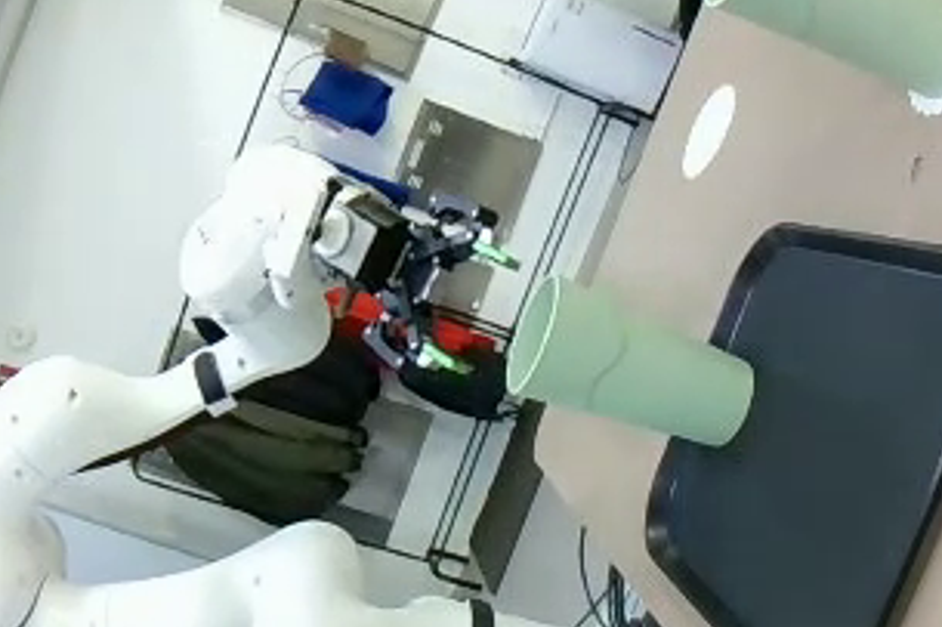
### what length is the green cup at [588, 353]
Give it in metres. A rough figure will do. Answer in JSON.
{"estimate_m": 0.17}

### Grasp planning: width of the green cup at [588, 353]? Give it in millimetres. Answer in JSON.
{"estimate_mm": 70}

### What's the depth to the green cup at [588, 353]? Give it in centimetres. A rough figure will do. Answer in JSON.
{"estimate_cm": 72}

